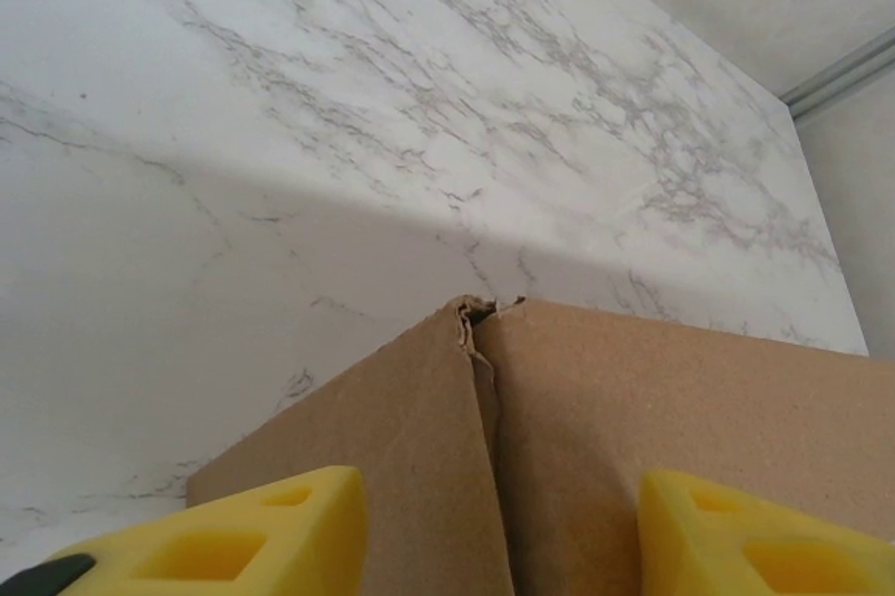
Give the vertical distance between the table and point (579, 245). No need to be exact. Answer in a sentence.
It's 0 centimetres up.
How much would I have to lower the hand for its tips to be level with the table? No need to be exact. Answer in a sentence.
I'd estimate 15 centimetres.
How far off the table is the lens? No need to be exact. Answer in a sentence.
The camera is at 22 centimetres.
